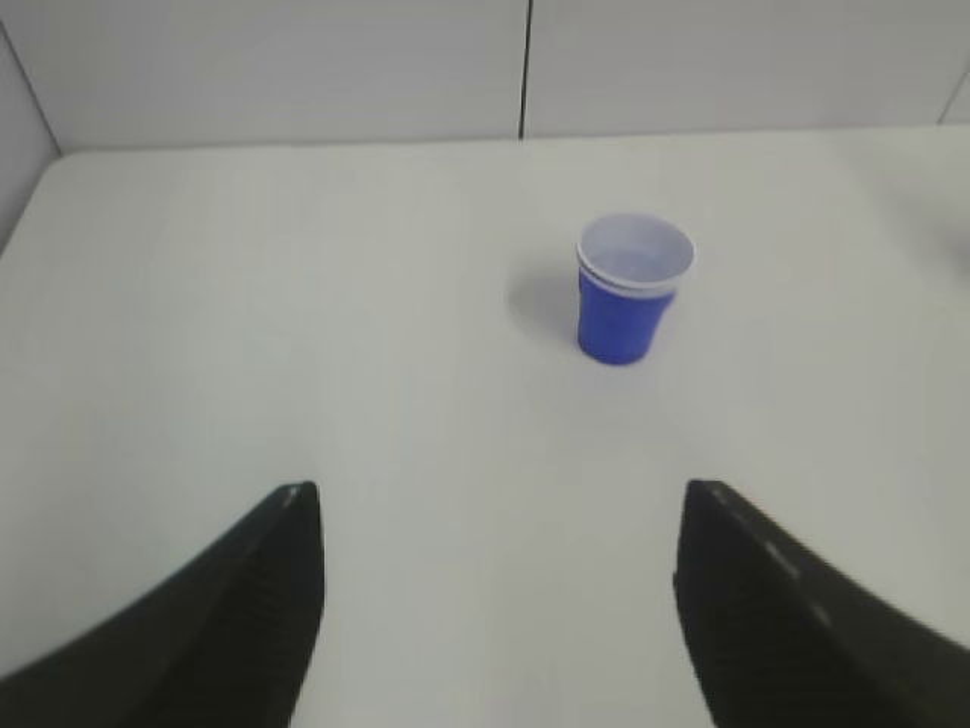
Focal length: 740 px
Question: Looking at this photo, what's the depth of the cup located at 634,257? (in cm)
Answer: 47.0 centimetres

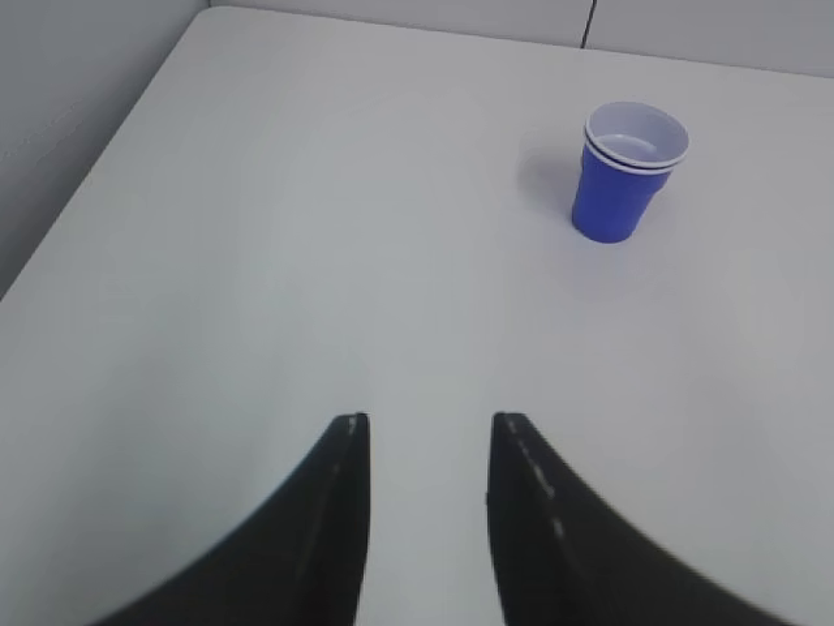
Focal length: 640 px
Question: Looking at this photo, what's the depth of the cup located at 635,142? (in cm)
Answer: 47.5 centimetres

